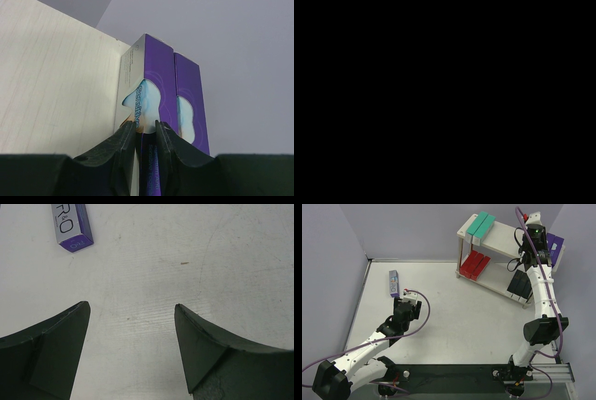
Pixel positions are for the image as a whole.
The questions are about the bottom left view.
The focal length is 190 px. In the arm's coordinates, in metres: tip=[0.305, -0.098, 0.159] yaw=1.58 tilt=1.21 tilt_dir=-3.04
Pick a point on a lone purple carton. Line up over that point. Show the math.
Lone purple carton: pixel (68, 208)
Spot straight below the gripper: (157, 327)
Gap right in the picture ~ -0.147 m
Gap up in the picture ~ 0.202 m
Picture right, in the arm's axes = (cos(yaw), sin(yaw)) = (cos(1.58), sin(1.58)) = (-0.009, 1.000)
Picture up, in the arm's axes = (-sin(yaw), cos(yaw)) = (-1.000, -0.009)
Move = gap right * picture right + gap up * picture up = -0.147 * (-0.009, 1.000) + 0.202 * (-1.000, -0.009) = (-0.201, -0.149) m
New position = tip + move = (0.305, -0.098) + (-0.201, -0.149) = (0.104, -0.247) m
Length of the move = sqrt((-0.201)**2 + (-0.149)**2) = 0.250 m
Already lined up (within 0.02 m)? 0.250 >= 0.02, so no
